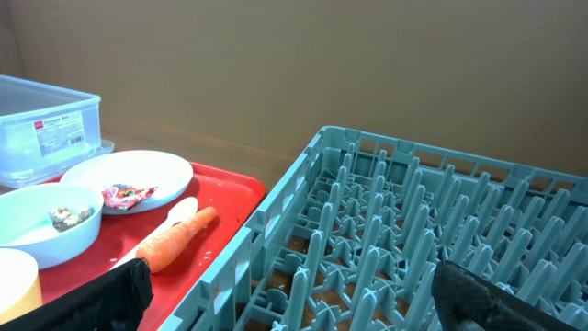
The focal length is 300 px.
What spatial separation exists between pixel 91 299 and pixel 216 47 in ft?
2.056

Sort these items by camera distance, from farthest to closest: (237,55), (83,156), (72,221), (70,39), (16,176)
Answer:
(70,39) > (237,55) > (83,156) > (16,176) > (72,221)

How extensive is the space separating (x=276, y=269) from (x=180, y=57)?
525 millimetres

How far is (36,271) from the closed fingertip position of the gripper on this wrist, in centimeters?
21.8

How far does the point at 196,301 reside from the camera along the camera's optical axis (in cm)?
19.7

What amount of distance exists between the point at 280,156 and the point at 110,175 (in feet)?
1.061

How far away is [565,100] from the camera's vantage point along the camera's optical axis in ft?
1.562

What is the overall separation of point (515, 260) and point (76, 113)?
0.671 m

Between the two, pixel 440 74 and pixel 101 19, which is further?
pixel 101 19

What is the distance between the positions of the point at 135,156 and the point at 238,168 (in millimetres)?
184

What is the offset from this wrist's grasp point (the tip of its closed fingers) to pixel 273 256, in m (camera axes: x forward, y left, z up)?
(0.243, 0.020, -0.070)

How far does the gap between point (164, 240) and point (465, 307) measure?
1.017 ft

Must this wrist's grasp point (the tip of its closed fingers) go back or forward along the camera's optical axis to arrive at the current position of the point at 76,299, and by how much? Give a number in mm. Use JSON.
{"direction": "back", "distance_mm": 30}

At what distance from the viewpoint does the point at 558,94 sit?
0.476 m

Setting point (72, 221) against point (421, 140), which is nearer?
point (72, 221)

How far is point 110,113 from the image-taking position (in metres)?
0.773

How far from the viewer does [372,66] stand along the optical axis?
1.781 ft

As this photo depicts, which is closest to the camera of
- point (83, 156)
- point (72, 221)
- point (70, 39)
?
point (72, 221)

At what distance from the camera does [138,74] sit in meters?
0.704

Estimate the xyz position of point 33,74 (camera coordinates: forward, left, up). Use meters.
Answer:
(0.804, 0.702, 0.244)

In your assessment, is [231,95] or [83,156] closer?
[83,156]

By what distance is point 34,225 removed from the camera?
350mm

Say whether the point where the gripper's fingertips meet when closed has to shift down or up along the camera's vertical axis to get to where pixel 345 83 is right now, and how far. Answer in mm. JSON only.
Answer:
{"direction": "up", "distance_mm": 190}

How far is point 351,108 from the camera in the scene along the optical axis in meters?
0.583

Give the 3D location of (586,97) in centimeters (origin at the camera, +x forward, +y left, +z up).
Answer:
(46.7, -46.6, 10.6)

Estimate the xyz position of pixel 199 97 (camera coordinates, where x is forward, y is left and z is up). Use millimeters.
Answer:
(677, 208, 153)

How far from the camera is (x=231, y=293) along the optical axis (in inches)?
9.47
